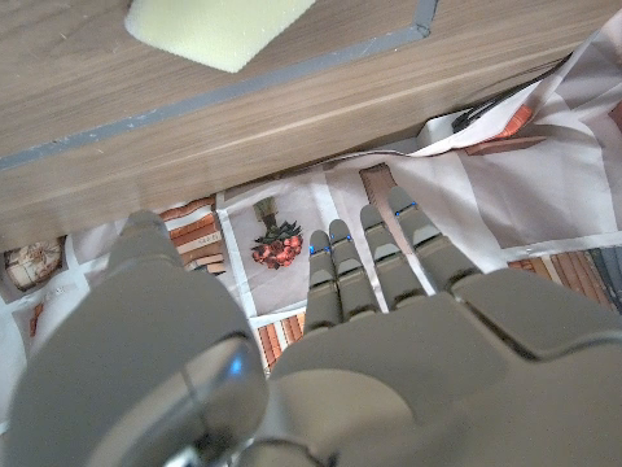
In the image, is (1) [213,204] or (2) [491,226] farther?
(1) [213,204]

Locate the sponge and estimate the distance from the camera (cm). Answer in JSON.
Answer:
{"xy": [217, 26], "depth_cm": 17.3}

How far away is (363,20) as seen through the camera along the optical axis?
21.5 cm

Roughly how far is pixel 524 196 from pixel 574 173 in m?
0.084

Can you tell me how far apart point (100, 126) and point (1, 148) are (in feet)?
0.279

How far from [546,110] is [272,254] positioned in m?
0.475

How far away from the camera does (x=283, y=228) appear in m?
0.498

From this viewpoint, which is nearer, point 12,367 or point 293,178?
point 293,178

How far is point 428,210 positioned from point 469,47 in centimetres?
20.1

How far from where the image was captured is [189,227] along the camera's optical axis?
1.772ft

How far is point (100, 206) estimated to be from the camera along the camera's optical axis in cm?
47.8

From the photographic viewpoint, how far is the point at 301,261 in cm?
49.0

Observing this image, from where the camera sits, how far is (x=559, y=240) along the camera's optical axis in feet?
1.322

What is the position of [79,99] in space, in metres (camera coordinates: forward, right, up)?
(0.231, -0.176, 0.094)

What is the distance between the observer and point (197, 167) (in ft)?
1.364

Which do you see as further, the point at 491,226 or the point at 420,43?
the point at 491,226

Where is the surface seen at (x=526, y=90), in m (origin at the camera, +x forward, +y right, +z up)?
(0.375, 0.287, 0.174)

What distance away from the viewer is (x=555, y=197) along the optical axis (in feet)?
1.390
